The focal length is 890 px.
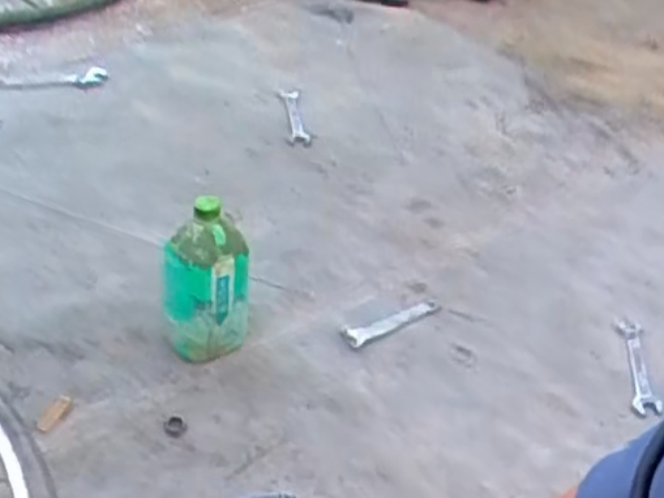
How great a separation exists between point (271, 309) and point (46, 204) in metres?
0.402

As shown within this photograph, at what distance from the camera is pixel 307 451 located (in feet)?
3.342

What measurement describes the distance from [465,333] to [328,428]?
23.4cm

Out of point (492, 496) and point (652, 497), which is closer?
point (652, 497)

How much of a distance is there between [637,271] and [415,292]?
289 mm

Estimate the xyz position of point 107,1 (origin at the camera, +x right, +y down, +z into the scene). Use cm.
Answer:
(-57.3, -63.1, 226.6)

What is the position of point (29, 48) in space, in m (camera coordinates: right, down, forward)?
(-0.621, -0.411, 1.818)

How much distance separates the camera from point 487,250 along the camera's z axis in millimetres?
1251

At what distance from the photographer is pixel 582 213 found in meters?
1.263

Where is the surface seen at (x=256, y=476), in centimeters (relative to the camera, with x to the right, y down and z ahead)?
(-8.5, 25.7, 100.4)

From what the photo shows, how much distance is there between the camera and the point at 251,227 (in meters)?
1.371

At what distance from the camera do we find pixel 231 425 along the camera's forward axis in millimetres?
1050

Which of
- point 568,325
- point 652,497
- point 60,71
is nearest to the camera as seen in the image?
point 652,497

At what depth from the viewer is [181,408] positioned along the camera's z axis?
104.5cm

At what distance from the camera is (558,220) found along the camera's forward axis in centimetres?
124.3

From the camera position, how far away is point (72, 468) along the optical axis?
0.970 meters

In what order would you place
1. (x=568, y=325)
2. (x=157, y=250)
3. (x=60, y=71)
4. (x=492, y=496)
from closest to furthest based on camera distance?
(x=492, y=496)
(x=568, y=325)
(x=157, y=250)
(x=60, y=71)

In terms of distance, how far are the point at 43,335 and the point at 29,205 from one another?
267 millimetres

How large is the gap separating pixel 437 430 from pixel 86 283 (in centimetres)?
51.7

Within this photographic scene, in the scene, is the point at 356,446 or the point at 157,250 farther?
the point at 157,250

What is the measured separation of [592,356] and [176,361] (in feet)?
1.740

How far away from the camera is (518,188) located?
4.031 ft

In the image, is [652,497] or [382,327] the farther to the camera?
[382,327]
